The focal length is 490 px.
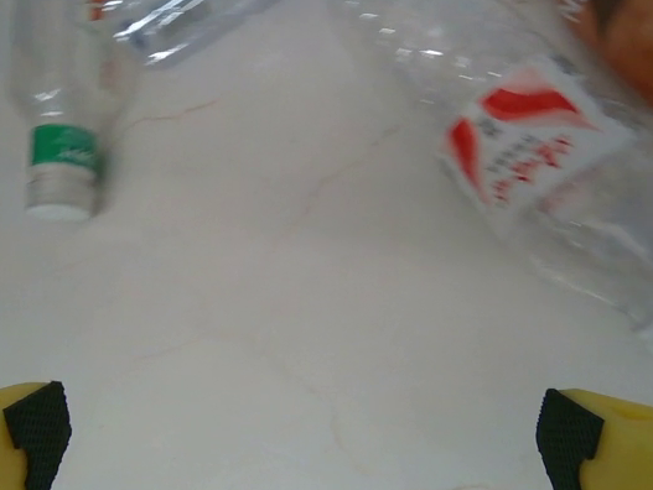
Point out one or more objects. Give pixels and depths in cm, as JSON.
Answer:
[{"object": "brown label", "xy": [635, 14], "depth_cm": 19.1}]

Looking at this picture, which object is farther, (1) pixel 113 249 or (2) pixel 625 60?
(1) pixel 113 249

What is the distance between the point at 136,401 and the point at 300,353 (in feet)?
0.35

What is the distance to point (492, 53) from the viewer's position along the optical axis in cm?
19.4

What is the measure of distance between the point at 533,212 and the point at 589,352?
0.08 m

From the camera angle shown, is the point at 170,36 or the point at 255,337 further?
the point at 170,36

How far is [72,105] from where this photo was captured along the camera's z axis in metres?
0.31

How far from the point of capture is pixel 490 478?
0.699 ft

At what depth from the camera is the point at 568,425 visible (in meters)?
0.09

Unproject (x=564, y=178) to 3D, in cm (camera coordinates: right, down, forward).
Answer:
(8.2, -2.3, 17.2)

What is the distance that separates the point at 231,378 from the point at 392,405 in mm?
89

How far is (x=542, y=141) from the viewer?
177mm

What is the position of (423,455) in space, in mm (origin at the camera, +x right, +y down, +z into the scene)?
(44, 96, 224)

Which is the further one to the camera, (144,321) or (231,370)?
(144,321)

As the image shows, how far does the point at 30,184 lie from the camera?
0.30 metres

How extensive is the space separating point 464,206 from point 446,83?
0.224ft

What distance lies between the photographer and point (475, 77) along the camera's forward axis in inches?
7.62

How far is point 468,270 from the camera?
0.24 metres
